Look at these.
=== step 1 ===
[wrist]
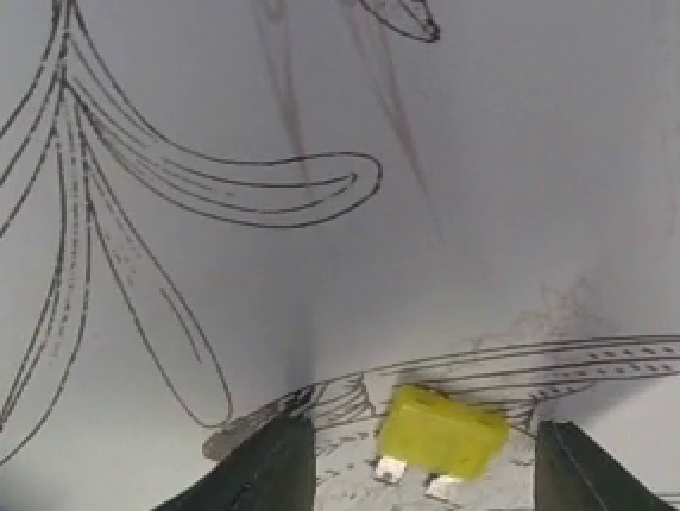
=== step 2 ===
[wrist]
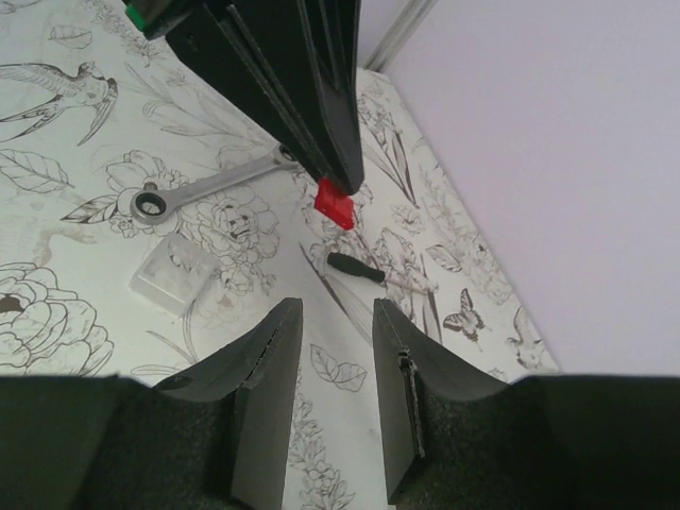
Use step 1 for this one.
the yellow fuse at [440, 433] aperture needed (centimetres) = 2
